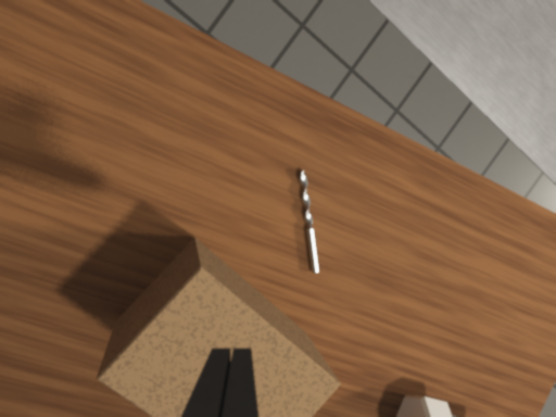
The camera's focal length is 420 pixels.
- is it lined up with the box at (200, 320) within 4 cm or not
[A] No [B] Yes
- B
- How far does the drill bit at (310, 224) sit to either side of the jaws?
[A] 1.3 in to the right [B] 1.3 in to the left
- A
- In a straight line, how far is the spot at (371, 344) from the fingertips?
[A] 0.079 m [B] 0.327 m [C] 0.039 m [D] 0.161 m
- D
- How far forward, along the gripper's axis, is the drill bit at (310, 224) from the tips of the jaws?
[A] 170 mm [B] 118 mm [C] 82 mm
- B
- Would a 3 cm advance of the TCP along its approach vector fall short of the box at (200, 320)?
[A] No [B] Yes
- B
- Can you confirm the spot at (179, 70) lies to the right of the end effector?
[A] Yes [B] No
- B
